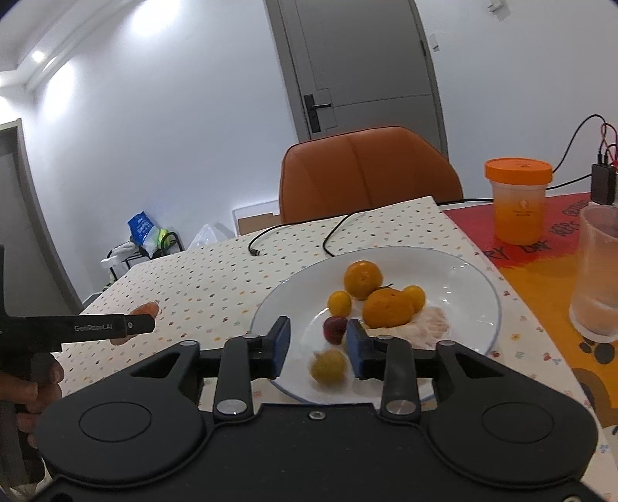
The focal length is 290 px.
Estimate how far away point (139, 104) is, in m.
1.502
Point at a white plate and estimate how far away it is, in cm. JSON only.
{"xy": [454, 285], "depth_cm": 24.5}
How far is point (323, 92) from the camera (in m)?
1.480
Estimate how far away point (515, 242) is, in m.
0.327
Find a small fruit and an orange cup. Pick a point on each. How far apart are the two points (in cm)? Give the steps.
Small fruit: at (363, 277), depth ≈ 27.8 cm
Orange cup: at (520, 182), depth ≈ 28.1 cm
Offset in the image plane ≈ 23.2 cm
Depth offset = 28.1 − 27.8 = 0.3 cm
Distance = √(offset in the image plane² + depth offset²) = √(23.2² + 0.3²) = 23.2 cm
